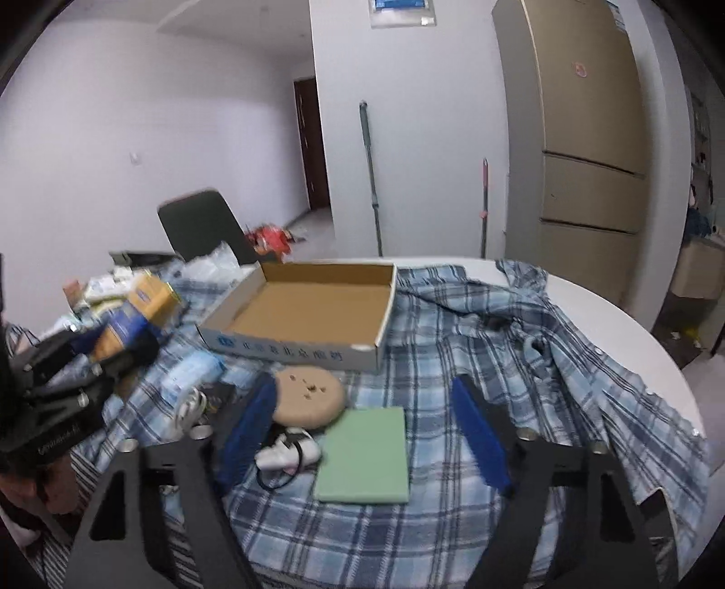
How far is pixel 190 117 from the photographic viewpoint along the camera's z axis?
159.0 cm

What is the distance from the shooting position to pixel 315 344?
27.8 centimetres

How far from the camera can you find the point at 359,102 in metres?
1.128

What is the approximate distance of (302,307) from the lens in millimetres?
405

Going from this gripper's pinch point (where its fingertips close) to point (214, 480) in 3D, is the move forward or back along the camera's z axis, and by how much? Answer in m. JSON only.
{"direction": "back", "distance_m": 0.070}

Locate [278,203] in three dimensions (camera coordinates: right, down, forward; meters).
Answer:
(-1.045, -1.253, 3.277)

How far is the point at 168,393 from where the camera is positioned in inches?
9.65

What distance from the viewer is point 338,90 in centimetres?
110.6

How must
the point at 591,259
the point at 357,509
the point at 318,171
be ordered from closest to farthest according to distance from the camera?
the point at 357,509 < the point at 591,259 < the point at 318,171

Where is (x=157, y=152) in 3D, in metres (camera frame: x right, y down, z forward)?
(-1.462, -1.070, 1.374)

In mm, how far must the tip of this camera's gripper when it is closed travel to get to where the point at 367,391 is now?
150

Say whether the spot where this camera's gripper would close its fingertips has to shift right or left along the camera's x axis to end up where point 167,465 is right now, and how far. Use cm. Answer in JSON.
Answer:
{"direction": "left", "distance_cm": 6.1}

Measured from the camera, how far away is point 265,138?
9.100 ft

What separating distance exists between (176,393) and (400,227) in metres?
1.352

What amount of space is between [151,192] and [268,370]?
1946mm

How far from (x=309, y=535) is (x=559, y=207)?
43.13 inches

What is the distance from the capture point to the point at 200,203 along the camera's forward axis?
89.9 cm

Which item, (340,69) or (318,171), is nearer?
(340,69)

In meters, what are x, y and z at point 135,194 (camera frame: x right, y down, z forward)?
(-1.493, -0.717, 1.285)

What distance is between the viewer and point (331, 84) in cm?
109.1

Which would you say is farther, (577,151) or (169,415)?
(577,151)

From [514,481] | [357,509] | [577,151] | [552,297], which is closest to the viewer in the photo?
[514,481]

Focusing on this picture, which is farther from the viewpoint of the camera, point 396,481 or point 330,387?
point 330,387

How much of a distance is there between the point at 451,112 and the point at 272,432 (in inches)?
56.27

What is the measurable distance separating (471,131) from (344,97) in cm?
65.3

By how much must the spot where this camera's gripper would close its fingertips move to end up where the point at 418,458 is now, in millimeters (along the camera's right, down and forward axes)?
(45, 89, 67)

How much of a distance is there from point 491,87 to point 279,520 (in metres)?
1.594
